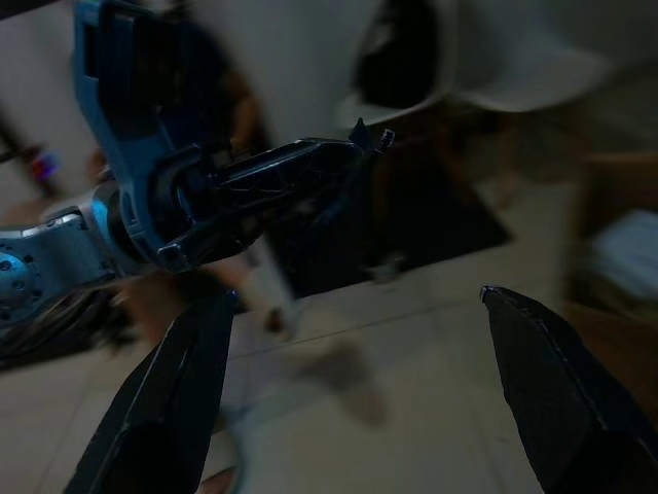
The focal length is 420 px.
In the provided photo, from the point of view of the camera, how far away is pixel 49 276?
0.797ft

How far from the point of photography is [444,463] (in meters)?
0.846

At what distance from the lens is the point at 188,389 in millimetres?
74

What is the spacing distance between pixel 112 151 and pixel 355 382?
35.11 inches

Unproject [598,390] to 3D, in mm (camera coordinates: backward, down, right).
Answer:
(-69, 25, 45)

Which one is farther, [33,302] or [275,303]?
[275,303]

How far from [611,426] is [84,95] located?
0.236m

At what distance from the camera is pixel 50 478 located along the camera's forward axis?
1022 mm

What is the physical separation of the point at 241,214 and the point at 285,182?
1.18 inches

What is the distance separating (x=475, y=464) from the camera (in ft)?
2.744

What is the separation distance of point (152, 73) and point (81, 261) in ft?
0.377

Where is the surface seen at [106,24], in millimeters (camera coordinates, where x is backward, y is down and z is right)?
(-189, -99, -102)

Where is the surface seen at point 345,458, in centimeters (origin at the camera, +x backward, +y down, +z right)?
(-88.4, 46.3, 3.4)

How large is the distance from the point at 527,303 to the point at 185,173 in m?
0.176

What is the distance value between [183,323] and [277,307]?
2.531 feet

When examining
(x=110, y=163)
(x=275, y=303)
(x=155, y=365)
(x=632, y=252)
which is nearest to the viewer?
(x=155, y=365)

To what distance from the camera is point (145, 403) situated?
0.224 ft

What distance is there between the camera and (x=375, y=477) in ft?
2.792

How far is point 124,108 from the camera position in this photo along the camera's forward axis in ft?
0.701

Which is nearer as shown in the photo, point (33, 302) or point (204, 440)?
point (204, 440)

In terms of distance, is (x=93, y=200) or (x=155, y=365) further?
(x=93, y=200)

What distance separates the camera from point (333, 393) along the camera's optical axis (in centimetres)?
99.3

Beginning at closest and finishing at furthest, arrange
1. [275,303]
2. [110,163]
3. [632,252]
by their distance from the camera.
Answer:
[110,163] → [632,252] → [275,303]
